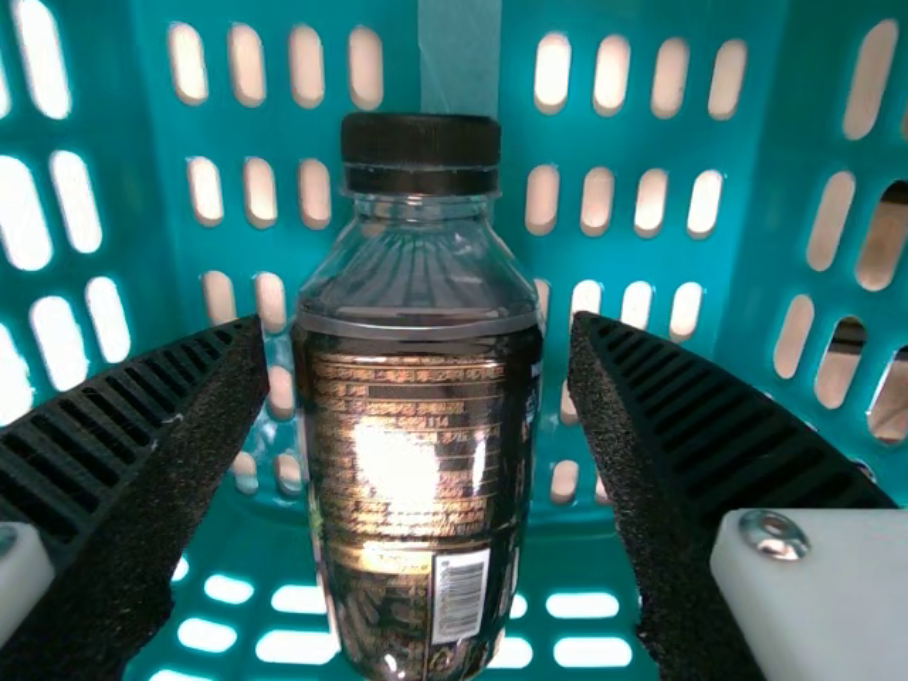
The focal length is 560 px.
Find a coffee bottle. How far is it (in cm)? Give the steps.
Location: (413, 481)
Opposite edges: (297, 397), (538, 397)
Apparent size = 538 - 297 = 241 px
Physical size ≈ 5.8 cm
Distance from the camera = focal length * physical size / apparent size = 560 * 5.8 / 241 = 13.5 cm
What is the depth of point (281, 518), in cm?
24.1
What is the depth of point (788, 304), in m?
0.178
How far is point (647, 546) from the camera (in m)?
0.090
